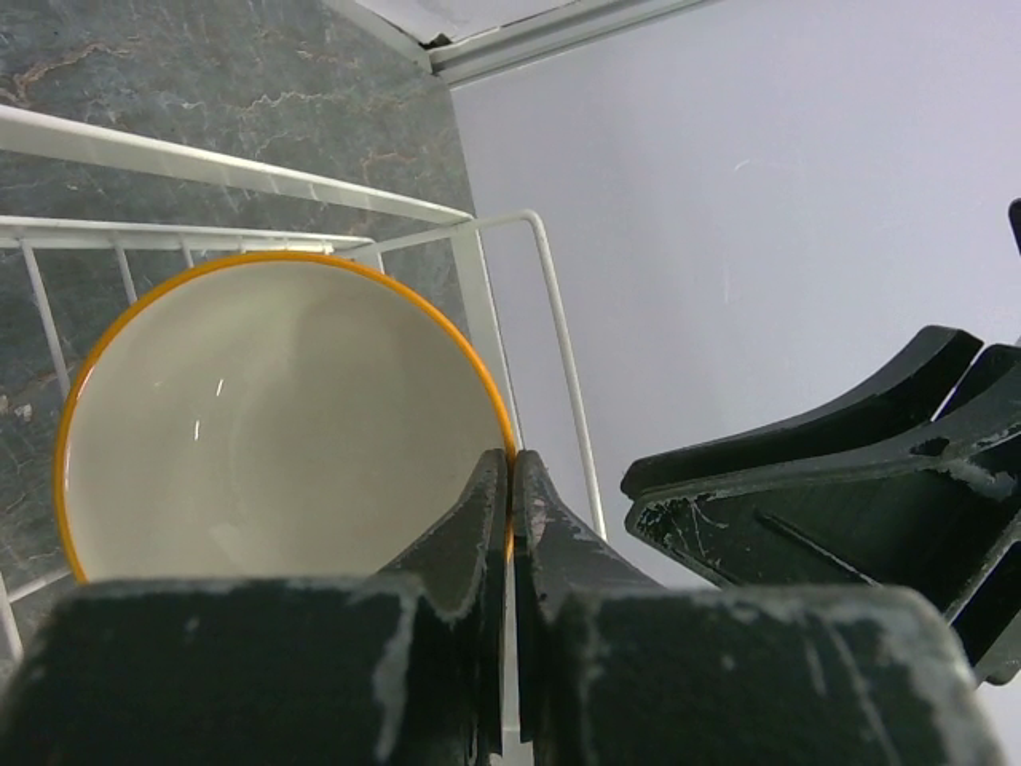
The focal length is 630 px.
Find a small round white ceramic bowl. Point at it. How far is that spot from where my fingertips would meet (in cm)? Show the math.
Where the fingertips would meet: at (510, 462), depth ≈ 14.9 cm
Small round white ceramic bowl: at (281, 415), depth ≈ 16.4 cm
Ahead = object depth − fingertip depth = 16.4 − 14.9 = 1.5 cm
Right of the fingertips ≈ -6.1 cm
Down from the fingertips ≈ -1.0 cm
Straight-line distance = √(ahead² + right² + down²) = √(1.5² + (-6.1)² + (-1.0)²) = 6.4 cm
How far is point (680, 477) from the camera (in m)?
0.21
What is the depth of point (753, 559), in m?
0.18
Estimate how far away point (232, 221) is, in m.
0.29
